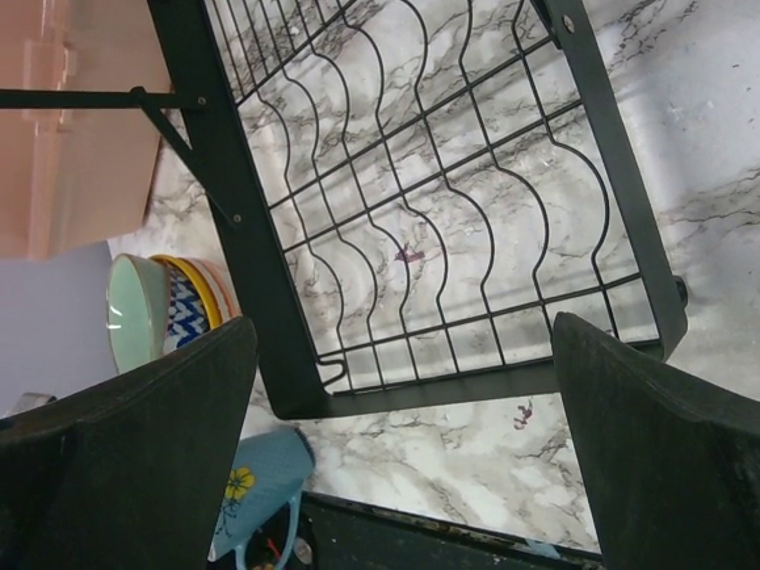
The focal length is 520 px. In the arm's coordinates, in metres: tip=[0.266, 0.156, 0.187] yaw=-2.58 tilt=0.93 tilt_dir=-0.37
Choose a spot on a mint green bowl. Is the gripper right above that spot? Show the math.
Mint green bowl: pixel (138, 281)
Where the gripper would land: (609, 247)
Gap right in the picture ~ -0.319 m
Gap up in the picture ~ -0.040 m
Picture right, in the arm's axes = (cos(yaw), sin(yaw)) = (cos(-2.58), sin(-2.58)) = (-0.846, -0.533)
Picture up, in the arm's axes = (-sin(yaw), cos(yaw)) = (0.533, -0.846)
Move = gap right * picture right + gap up * picture up = -0.319 * (-0.846, -0.533) + (-0.040) * (0.533, -0.846) = (0.249, 0.204) m
Target = tip + move = (0.266, 0.156) + (0.249, 0.204) = (0.515, 0.360) m
Length of the move = sqrt(0.249**2 + 0.204**2) = 0.322 m
Lined up (within 0.02 m)? 0.322 >= 0.02, so no
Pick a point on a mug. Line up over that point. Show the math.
Mug: pixel (272, 464)
Where the gripper would land: (609, 247)
Gap right in the picture ~ -0.273 m
Gap up in the picture ~ -0.214 m
Picture right, in the arm's axes = (cos(yaw), sin(yaw)) = (cos(-2.58), sin(-2.58)) = (-0.846, -0.533)
Picture up, in the arm's axes = (-sin(yaw), cos(yaw)) = (0.533, -0.846)
Move = gap right * picture right + gap up * picture up = -0.273 * (-0.846, -0.533) + (-0.214) * (0.533, -0.846) = (0.117, 0.327) m
Target = tip + move = (0.266, 0.156) + (0.117, 0.327) = (0.383, 0.483) m
Length of the move = sqrt(0.117**2 + 0.327**2) = 0.347 m
Lined up before moving (within 0.02 m)? 0.347 >= 0.02, so no
